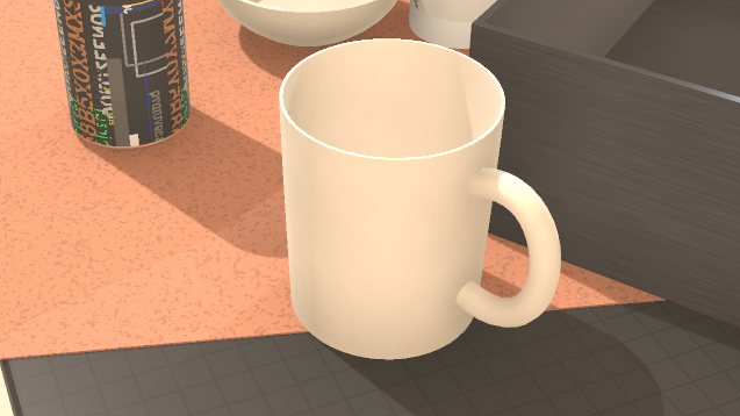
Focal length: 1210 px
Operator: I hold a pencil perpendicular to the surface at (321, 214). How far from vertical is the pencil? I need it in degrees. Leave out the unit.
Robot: 88
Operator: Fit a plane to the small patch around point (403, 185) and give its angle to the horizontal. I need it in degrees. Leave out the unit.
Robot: 89
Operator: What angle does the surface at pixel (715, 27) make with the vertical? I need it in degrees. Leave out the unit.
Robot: 90
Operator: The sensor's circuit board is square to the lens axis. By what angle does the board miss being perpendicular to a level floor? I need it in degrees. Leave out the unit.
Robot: 38
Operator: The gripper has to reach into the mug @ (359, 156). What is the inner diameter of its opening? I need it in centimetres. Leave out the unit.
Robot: 7
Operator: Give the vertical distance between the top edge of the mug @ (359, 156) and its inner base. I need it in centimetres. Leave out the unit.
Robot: 8
